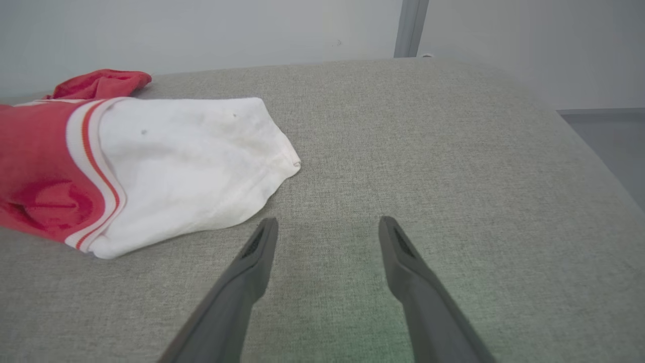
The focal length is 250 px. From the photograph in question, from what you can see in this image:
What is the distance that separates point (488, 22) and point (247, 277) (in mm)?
607

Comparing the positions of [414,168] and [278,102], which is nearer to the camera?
[414,168]

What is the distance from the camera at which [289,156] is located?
0.175 m

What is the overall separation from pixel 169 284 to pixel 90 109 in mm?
103

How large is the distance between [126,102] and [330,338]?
0.540ft

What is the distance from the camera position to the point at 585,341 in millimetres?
119

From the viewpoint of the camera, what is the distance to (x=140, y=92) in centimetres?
26.4

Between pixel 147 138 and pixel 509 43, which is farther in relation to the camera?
pixel 509 43

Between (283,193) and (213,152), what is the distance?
2.07 inches

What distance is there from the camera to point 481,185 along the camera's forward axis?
176mm

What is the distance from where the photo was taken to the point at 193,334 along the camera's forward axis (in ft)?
0.191

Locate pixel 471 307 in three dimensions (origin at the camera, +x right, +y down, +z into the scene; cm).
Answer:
(8.0, 6.6, 12.8)

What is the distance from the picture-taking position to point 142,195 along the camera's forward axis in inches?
5.52

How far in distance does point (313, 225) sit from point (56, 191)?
0.499ft

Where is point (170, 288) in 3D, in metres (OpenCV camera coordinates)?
(-0.082, 0.059, 0.136)

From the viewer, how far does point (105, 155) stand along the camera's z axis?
0.427 feet

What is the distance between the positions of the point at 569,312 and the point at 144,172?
0.244m

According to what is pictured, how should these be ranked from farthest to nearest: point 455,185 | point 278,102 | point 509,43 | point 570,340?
point 509,43, point 278,102, point 455,185, point 570,340

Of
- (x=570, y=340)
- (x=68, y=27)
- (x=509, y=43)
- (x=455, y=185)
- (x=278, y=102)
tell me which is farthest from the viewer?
(x=509, y=43)

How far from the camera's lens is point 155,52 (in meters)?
0.395

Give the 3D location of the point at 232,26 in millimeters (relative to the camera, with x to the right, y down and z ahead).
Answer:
(-134, -239, 379)

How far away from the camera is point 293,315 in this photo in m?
0.127
